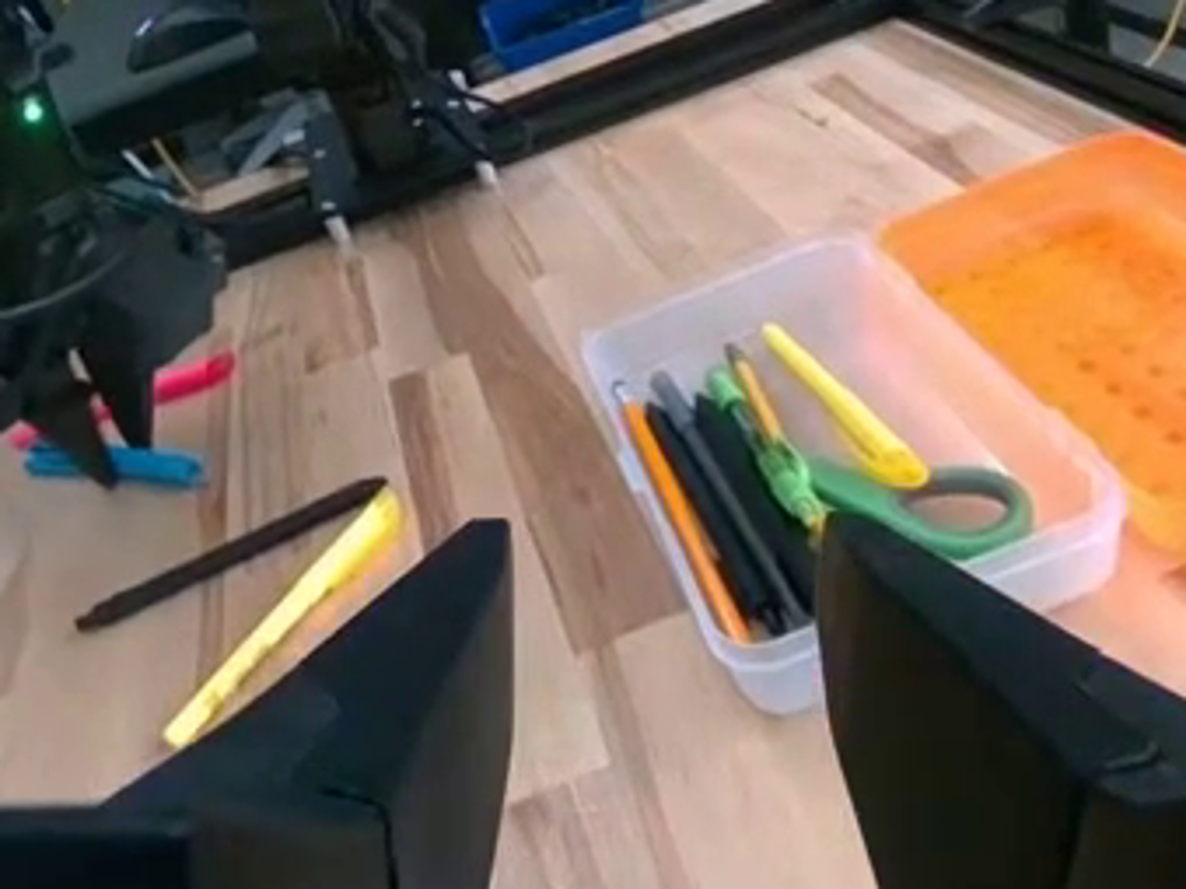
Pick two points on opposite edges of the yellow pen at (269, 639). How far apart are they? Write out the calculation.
Physical size ≈ 13.4 cm
Opposite edges: (170, 744), (401, 500)
Size in pixels = √((401 - 170)² + (744 - 500)²) = 336 px
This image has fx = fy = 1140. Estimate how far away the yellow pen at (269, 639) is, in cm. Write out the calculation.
Distance = focal length · physical size / size in pixels = 1140 · 13.4 / 336 = 45.5 cm
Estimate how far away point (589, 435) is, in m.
0.499
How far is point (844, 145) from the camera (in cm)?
65.6
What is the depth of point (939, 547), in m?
0.362
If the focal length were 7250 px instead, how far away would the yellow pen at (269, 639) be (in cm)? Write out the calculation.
Distance = focal length · physical size / size in pixels = 7250 · 13.4 / 336 = 289.1 cm
